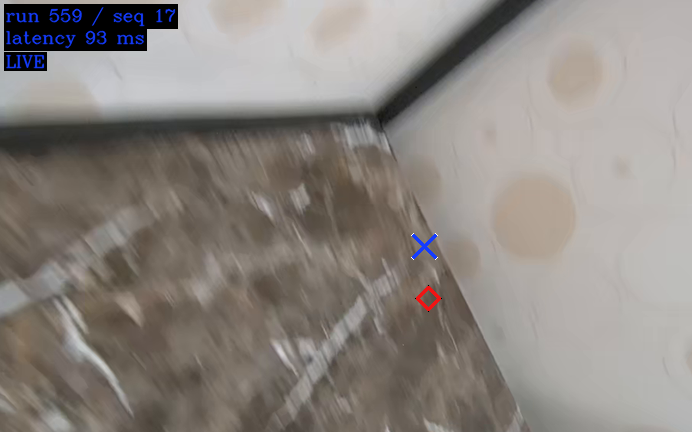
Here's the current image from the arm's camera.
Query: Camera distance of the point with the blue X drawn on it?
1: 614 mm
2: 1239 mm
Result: 1
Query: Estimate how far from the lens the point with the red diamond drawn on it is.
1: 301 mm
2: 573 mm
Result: 2
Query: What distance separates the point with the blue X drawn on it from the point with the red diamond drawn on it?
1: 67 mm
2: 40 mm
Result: 1
